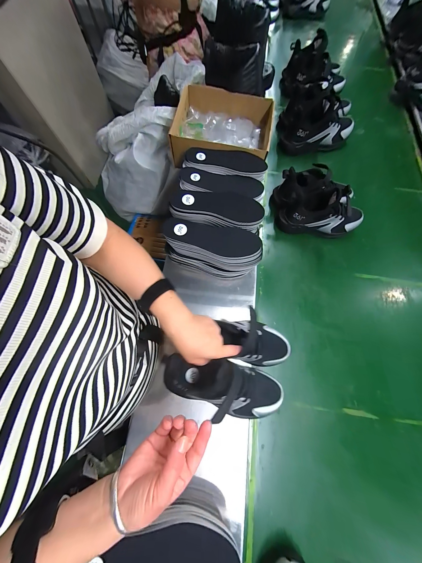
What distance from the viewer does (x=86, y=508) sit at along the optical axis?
7.99 inches

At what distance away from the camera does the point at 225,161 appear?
483 mm

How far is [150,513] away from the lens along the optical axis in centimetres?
19.6

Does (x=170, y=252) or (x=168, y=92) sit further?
(x=168, y=92)

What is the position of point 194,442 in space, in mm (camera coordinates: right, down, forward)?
(-21, 206, 244)

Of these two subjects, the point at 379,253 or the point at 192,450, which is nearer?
the point at 192,450

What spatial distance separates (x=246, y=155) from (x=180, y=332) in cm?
47.7

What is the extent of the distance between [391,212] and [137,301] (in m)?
0.790

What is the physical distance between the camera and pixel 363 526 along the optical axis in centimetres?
36.4

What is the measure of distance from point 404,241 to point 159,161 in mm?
907

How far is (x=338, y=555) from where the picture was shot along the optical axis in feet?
1.116

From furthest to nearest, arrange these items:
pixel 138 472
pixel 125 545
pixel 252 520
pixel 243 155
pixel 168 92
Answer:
pixel 168 92, pixel 243 155, pixel 252 520, pixel 125 545, pixel 138 472

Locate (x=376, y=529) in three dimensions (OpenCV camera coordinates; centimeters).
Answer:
(32.0, 47.8, 36.8)

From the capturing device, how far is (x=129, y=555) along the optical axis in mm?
280

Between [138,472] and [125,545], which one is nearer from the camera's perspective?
[138,472]

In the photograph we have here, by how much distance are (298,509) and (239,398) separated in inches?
9.87

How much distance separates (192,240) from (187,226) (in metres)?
0.035

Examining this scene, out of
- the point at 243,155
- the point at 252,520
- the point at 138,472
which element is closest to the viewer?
the point at 138,472

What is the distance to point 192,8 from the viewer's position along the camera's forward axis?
68.1 centimetres

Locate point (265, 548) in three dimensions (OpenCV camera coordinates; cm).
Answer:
(9.6, 47.4, 33.9)

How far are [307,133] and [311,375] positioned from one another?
713mm

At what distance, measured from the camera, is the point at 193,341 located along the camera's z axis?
28.9 cm

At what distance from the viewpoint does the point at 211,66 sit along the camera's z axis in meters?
0.552
